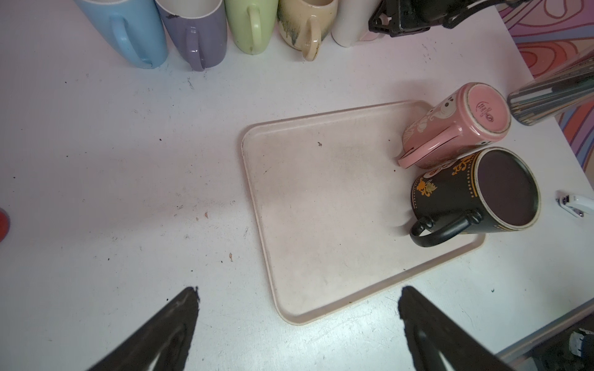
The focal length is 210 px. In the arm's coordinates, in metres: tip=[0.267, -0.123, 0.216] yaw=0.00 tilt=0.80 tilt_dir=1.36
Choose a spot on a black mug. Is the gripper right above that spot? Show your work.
Black mug: at (475, 193)
Going straight down, the gripper lands at: (265, 270)
Offset right in the picture ~ 0.242 m
Offset up in the picture ~ 0.084 m
Picture right, in the arm's axes = (cos(yaw), sin(yaw)) = (cos(0.00), sin(0.00)) = (1.000, 0.000)
Picture up, in the arm's axes = (-sin(yaw), cos(yaw)) = (0.000, 1.000)
Move = offset right * picture right + offset up * picture up = 0.242 * (1.000, 0.000) + 0.084 * (0.000, 1.000) = (0.242, 0.084) m
Target = tip + move = (0.267, -0.123) + (0.242, 0.084) = (0.509, -0.039) m
Length of the move = sqrt(0.242**2 + 0.084**2) = 0.256 m
Lined up (within 0.02 m)? 0.256 >= 0.02, so no
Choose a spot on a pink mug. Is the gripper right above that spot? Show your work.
Pink mug: at (456, 128)
Going straight down, the gripper lands at: (265, 270)
Offset right in the picture ~ 0.244 m
Offset up in the picture ~ 0.170 m
Picture right, in the arm's axes = (cos(yaw), sin(yaw)) = (cos(0.00), sin(0.00)) = (1.000, 0.000)
Picture up, in the arm's axes = (-sin(yaw), cos(yaw)) = (0.000, 1.000)
Move = offset right * picture right + offset up * picture up = 0.244 * (1.000, 0.000) + 0.170 * (0.000, 1.000) = (0.244, 0.170) m
Target = tip + move = (0.267, -0.123) + (0.244, 0.170) = (0.511, 0.047) m
Length of the move = sqrt(0.244**2 + 0.170**2) = 0.297 m
Lined up (within 0.02 m)? 0.297 >= 0.02, so no
